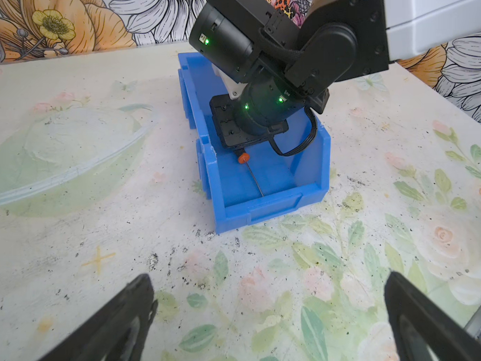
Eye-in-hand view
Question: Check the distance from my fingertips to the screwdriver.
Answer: ~11.8 in

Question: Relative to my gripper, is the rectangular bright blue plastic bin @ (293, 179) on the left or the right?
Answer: Right

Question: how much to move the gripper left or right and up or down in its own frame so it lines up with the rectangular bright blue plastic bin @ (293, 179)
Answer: Right 1.6 in and down 4.7 in

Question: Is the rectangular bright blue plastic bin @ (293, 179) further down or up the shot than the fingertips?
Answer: Up

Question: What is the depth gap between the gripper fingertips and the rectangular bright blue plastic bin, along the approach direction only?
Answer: ~10.4 in

